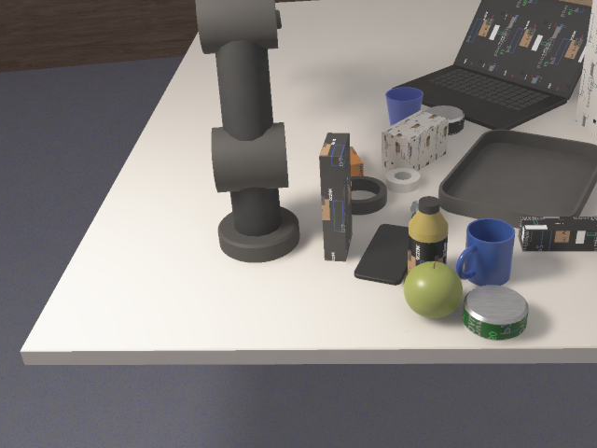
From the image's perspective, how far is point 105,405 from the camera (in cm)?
200.7

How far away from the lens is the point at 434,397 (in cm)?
196.5

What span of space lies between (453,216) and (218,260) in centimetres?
40.9

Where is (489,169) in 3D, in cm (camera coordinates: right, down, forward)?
(35.9, -10.3, 137.6)

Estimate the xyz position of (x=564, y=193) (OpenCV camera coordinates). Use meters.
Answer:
(0.466, -0.053, 1.283)

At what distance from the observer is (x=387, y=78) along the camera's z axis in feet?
5.957

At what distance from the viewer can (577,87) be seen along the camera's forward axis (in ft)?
5.546

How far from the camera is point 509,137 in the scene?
145.6cm

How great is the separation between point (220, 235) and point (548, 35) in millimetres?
961

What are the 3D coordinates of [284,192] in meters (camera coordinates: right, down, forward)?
(-0.027, -0.059, 1.355)

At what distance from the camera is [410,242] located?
106.5 cm

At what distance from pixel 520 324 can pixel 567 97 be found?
82.2 cm

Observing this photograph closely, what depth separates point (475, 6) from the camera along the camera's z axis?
229.9 centimetres

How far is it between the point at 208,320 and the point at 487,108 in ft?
2.830

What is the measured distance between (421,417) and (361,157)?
806mm

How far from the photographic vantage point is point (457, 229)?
47.75 inches

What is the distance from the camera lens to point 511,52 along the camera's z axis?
1727 mm
